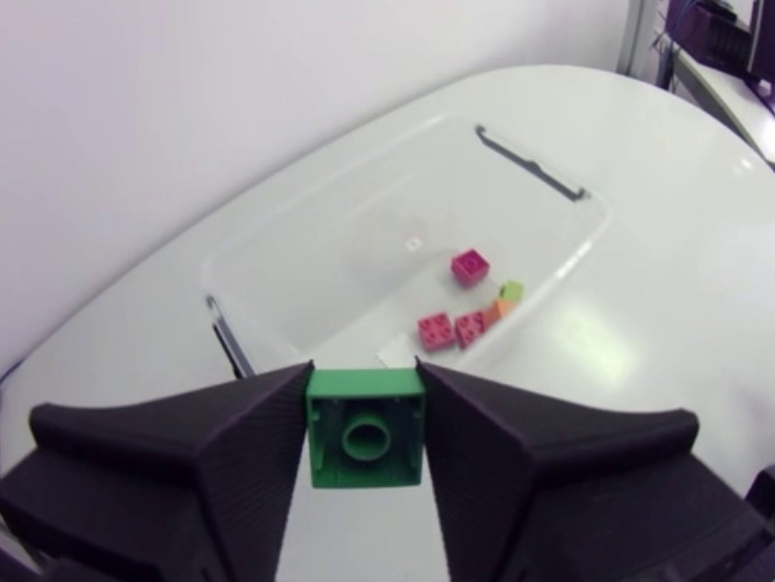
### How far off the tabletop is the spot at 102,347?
It's 0.0 centimeters up.

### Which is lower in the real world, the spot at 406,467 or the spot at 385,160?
The spot at 385,160 is lower.

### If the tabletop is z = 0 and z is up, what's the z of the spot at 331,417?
It's 26.7 centimeters up.

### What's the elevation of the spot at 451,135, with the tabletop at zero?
It's 16.3 centimeters up.

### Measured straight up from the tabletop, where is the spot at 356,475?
Its height is 25.7 centimeters.

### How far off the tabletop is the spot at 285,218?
Its height is 17.2 centimeters.

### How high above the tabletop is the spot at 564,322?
Its height is 0.0 centimeters.

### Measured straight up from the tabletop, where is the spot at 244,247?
Its height is 17.4 centimeters.

